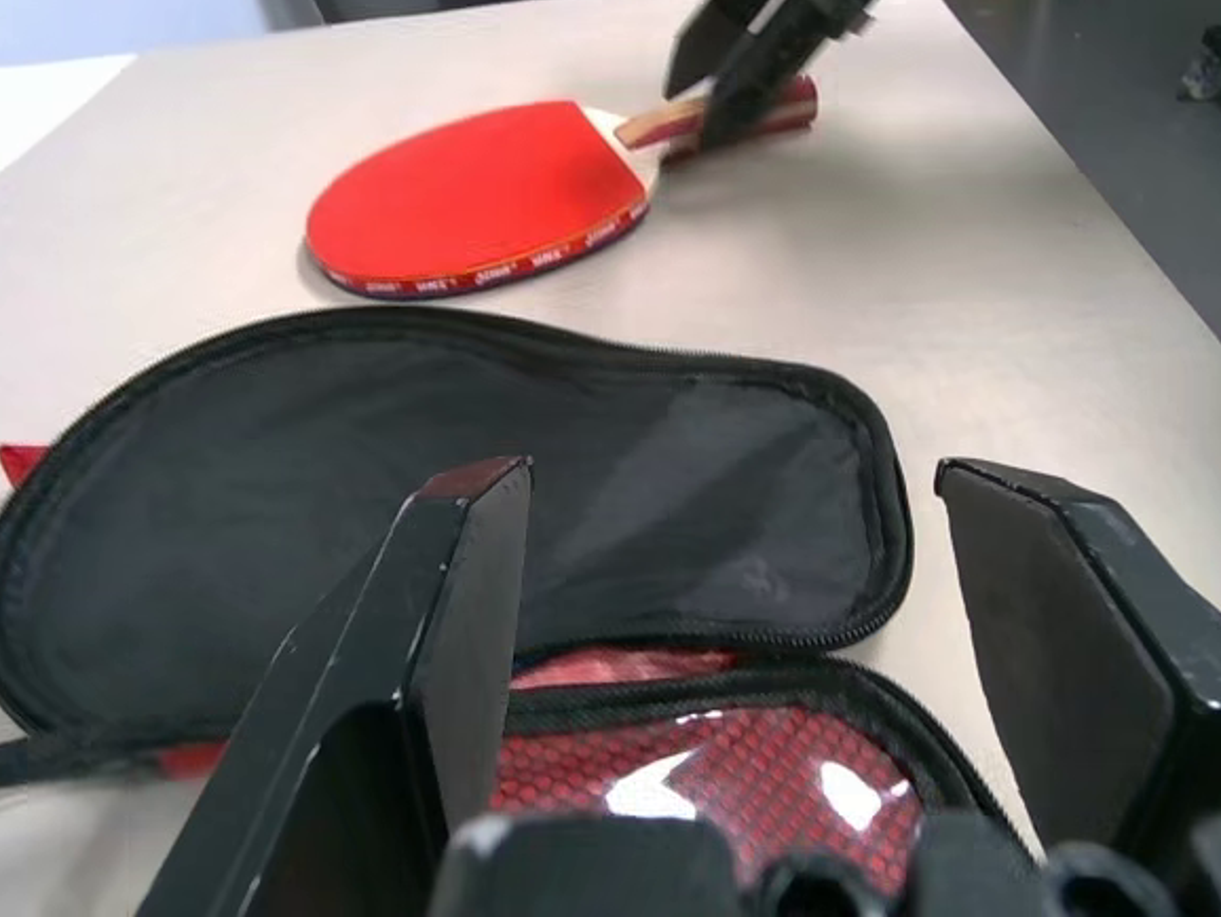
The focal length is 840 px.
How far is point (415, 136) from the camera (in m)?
0.443
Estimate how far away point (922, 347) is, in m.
0.283
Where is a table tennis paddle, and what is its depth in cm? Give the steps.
Position in the image: (497, 197)
Edges: (311, 250), (693, 141)
Apparent span = √((693 - 311)² + (250 - 141)²) = 397 px
Real span ≈ 18.1 cm
Depth = focal length · real span / apparent span = 840 · 18.1 / 397 = 38.3 cm
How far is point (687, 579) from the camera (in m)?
0.211
